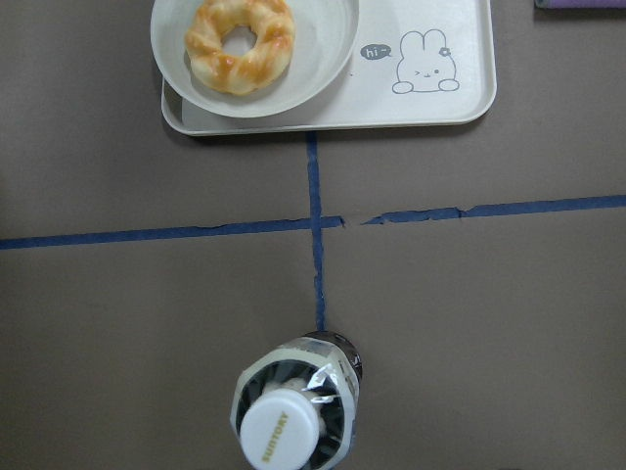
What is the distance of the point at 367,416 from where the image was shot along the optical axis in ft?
1.230

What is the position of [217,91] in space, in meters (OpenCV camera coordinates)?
(-0.090, -0.132, 0.421)

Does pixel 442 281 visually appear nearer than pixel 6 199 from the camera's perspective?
Yes

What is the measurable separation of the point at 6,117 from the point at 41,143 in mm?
53

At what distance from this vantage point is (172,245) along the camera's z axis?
420 mm

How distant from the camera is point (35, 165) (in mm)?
450

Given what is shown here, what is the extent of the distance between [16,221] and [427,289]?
0.398m

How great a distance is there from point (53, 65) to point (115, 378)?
0.325 m

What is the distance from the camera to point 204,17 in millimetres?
418

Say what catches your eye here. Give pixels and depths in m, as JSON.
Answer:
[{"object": "plate", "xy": [333, 59], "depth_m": 0.422}, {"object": "bear", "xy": [420, 70], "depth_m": 0.420}, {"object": "tray", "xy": [460, 108], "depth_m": 0.409}]

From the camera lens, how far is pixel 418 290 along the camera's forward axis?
0.388 meters

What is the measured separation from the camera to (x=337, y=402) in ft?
0.698

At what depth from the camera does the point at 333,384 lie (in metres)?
0.216

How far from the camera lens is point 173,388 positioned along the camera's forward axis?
398 millimetres

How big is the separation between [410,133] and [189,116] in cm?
21.1

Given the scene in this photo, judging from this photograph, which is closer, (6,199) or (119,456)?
(119,456)

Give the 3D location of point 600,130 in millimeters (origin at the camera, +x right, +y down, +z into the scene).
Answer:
(249, -89, 393)

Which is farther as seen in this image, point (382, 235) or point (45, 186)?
point (45, 186)
